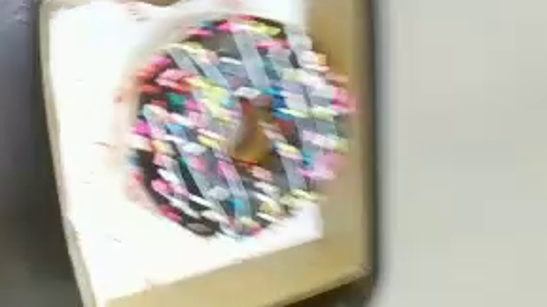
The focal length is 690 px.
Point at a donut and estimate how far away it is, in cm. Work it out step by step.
Position in the image: (239, 112)
Edge pixels: (142, 188), (324, 66)
Size in the image = sqrt((324 - 142)^2 + (188 - 66)^2) = 219 px
Real size: about 9.0 cm
Depth = focal length * real size / size in the image = 690 * 9.0 / 219 = 28.4 cm
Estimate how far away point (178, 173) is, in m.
0.264
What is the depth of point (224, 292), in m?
0.297
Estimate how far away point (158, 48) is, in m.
0.253
